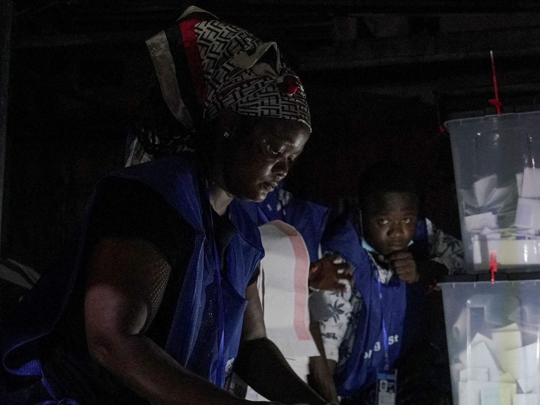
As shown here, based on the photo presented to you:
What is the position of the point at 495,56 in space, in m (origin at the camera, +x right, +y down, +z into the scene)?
(1.42, -0.90, 5.32)

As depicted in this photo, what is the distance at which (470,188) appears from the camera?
383cm

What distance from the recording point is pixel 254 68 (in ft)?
8.21

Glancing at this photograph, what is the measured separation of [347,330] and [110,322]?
8.74 feet

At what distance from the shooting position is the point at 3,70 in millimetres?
1436

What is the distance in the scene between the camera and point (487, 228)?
3.69 m

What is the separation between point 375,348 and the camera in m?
4.56

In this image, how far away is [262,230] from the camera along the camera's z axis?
3.79 m

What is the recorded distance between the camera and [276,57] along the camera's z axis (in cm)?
258

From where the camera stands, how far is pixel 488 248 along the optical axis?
366cm

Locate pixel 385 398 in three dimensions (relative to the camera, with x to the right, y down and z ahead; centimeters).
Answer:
(61, 104, 431)

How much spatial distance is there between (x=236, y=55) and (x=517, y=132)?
169 cm

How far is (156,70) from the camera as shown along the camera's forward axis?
2.70 meters

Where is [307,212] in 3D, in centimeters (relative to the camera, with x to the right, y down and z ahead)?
(21, 6, 466)
